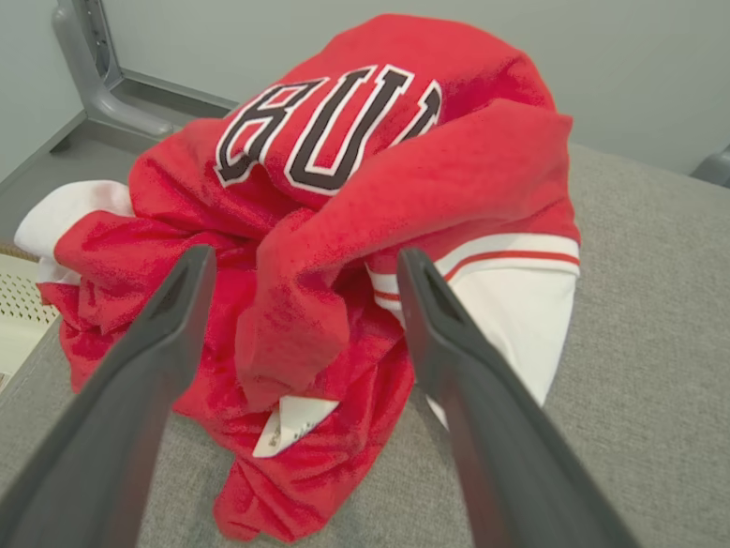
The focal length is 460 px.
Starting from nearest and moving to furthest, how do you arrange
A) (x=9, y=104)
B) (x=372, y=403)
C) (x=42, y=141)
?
(x=372, y=403), (x=9, y=104), (x=42, y=141)

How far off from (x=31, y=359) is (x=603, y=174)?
1.275 feet

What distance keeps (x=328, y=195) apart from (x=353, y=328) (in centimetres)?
5.4

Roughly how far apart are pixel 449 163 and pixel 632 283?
0.608ft

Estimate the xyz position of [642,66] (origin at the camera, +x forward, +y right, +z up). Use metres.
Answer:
(0.580, 0.330, 0.250)

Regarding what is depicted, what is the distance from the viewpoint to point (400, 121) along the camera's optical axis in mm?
172

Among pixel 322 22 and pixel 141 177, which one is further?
pixel 322 22

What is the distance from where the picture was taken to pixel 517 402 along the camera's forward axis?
74mm

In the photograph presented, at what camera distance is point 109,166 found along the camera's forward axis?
733 mm

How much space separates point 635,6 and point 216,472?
2.056 feet

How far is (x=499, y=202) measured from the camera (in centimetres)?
17.1

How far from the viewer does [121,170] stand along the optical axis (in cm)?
73.3

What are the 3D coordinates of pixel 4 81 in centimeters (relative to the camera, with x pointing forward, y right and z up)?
(52.5, -48.2, 25.8)

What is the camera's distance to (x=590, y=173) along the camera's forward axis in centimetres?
35.1

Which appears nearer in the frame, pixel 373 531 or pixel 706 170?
pixel 373 531

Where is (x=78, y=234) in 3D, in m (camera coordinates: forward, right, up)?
(0.179, -0.122, 0.017)

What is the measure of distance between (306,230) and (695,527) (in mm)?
214

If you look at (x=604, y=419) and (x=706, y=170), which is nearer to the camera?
(x=604, y=419)

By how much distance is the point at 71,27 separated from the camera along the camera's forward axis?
580 mm

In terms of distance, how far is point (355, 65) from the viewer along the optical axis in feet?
0.59

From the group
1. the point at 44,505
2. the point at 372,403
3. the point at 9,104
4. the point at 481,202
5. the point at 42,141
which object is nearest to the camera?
the point at 44,505

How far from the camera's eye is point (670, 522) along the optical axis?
0.713 ft

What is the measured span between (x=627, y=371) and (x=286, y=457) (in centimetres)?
18.0
